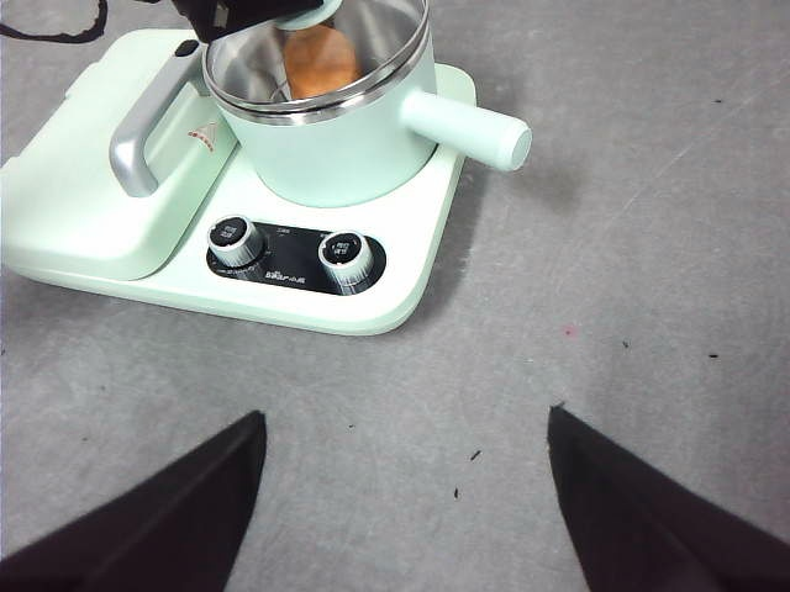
**Measuring the orange-brown potato @ column 324, row 56's sideways offset from the gripper along the camera's right-to-left axis, is it positive or negative?
1: positive
2: negative**
1

**From the camera's view, to which side is the gripper displaced from the orange-brown potato @ column 324, row 56, left or right?
1: left
2: right**
2

